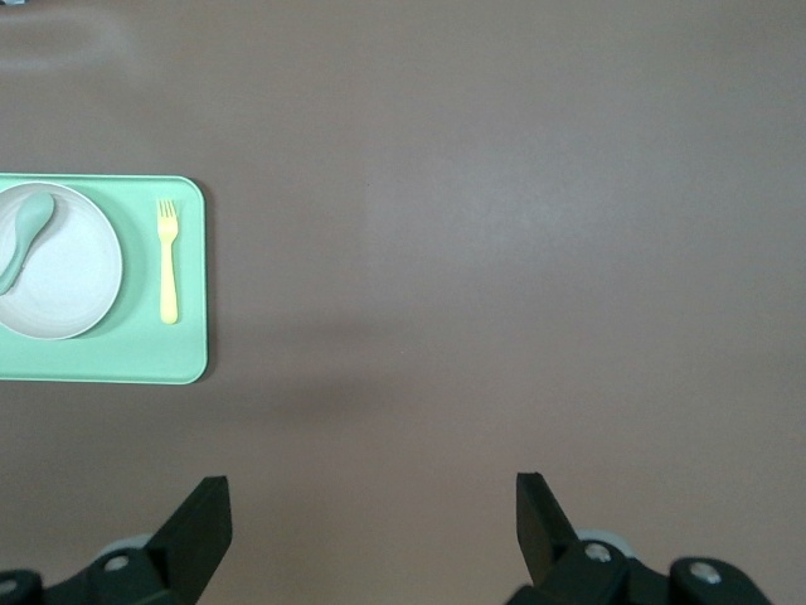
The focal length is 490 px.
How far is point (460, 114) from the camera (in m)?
0.599
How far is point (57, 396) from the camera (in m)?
0.646
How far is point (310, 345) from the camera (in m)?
0.631
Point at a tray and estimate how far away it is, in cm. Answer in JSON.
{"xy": [130, 347], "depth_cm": 63.2}
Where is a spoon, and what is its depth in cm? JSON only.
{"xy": [34, 213], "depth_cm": 59.6}
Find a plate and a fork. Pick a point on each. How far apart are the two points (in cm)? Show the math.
Plate: pixel (66, 289), depth ~ 62.4 cm
Fork: pixel (166, 213), depth ~ 61.5 cm
Gap in the image plane ~ 16.6 cm
Depth gap = 62.4 - 61.5 = 0.9 cm
Distance = sqrt(gap in the image plane**2 + depth gap**2) = sqrt(16.6**2 + 0.9**2) = 16.6 cm
